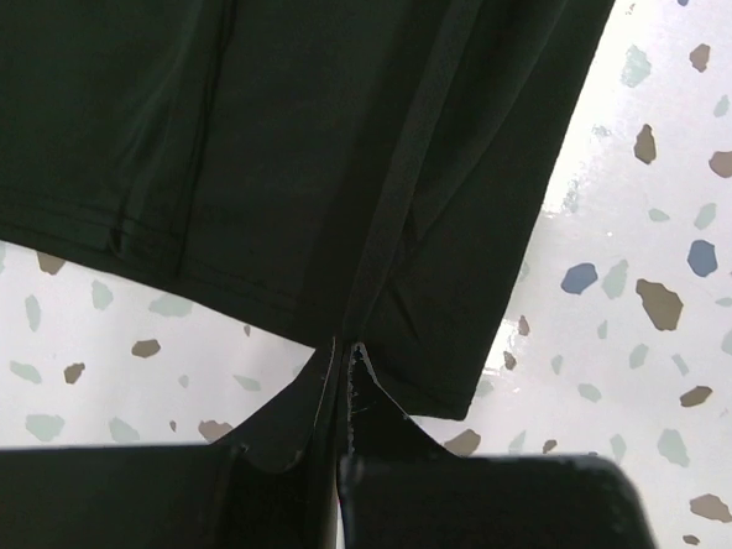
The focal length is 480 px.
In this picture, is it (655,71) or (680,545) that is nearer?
(655,71)

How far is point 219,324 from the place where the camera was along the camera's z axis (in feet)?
0.71

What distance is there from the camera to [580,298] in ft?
0.68

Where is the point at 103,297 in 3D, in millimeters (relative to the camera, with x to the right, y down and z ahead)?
(-119, 10, 218)

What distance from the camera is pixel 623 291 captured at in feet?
0.67

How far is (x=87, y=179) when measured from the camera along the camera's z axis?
0.681 feet

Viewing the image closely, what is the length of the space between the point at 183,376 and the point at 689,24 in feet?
0.85

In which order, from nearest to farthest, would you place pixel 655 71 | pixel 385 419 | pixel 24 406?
pixel 385 419 < pixel 655 71 < pixel 24 406

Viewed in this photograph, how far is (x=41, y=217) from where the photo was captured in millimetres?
211

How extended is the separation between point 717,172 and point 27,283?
303 mm

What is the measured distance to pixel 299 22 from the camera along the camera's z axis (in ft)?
0.63

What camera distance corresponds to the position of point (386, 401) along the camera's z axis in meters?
0.10

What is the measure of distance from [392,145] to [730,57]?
0.450 feet

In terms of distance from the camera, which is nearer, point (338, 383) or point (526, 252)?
point (338, 383)

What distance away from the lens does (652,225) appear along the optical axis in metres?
0.20

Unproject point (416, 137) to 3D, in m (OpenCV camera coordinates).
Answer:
(0.020, -0.056, 0.196)

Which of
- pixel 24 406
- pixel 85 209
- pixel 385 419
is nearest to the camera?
pixel 385 419

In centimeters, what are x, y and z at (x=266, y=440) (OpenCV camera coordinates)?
(-1.6, 2.6, 7.6)

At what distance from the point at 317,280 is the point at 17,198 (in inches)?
5.35

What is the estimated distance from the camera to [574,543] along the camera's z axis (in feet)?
0.10

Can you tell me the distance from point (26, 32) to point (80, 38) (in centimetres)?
2.3

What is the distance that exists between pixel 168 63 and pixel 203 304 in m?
0.10
